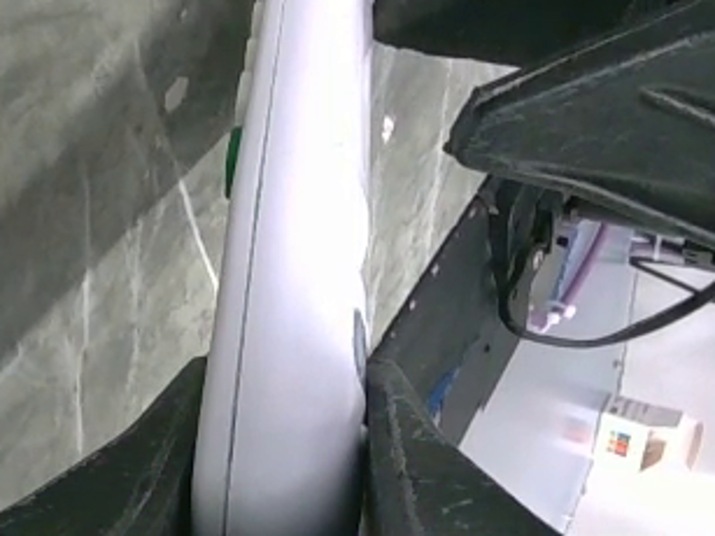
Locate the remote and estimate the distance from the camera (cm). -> (292, 217), 12.1 cm
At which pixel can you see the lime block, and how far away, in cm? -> I don't see the lime block anywhere in the frame.
